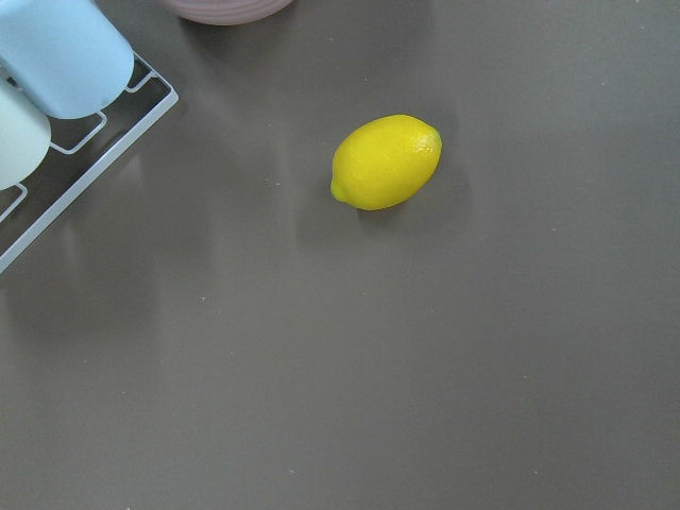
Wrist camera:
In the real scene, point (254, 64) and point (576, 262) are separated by 31.4 cm, point to point.
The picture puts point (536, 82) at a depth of 41.9 cm.
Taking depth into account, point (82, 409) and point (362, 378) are 21.6 cm apart.
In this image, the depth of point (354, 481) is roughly 36.7 cm.
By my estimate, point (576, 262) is 39.2 cm from the camera.
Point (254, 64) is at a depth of 42.5 cm.
